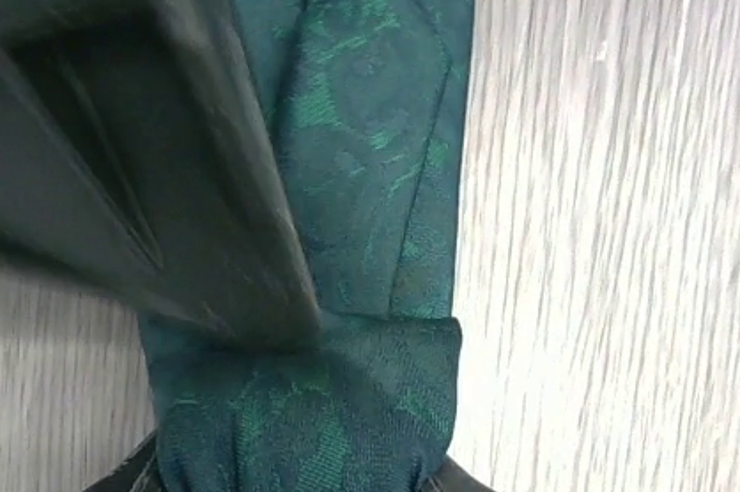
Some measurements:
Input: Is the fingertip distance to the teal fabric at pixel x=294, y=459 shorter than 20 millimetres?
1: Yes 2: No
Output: 2
